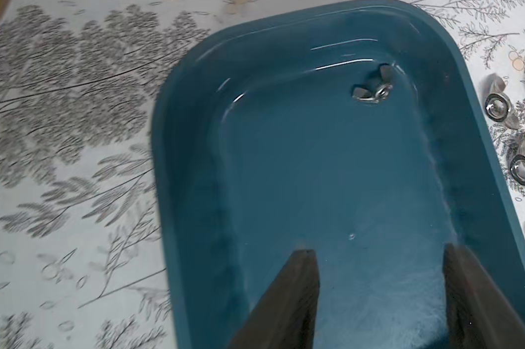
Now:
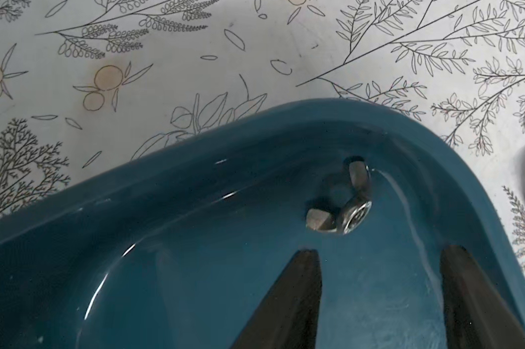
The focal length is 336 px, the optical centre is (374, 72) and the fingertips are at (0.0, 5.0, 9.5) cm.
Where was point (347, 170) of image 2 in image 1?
[379, 69]
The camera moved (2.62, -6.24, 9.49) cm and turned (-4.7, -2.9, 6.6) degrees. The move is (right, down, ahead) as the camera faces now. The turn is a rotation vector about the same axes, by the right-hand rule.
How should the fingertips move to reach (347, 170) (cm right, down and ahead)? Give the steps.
Match in image 1: (379, 69)
Lens distortion: small
With the camera's turn undone = (379, 69) rotated by (4.7, 2.9, -6.6) degrees = (394, 40)
Shift in y = 40 - 170 = -130 px
Pixels from centre = 40 - 72 = -32 px
Depth = (focal length · move down - pixels from centre · move ahead) / shift = (336 · (-6.24) - (-32) · 9.49) / (-130) = (-2096.64 - (-303.68)) / (-130) = -1792.96 / (-130) = 13.8 cm
Right of the camera ≈ -1.1 cm
Down from the camera ≈ 3.8 cm
Offset = (right, down, depth) - fingertips = (-1.1, 3.8, 13.8) - (0.0, 5.0, 9.5) = (-1.1, -1.2, 4.3) cm
Would closing now pinch that exact spot? no
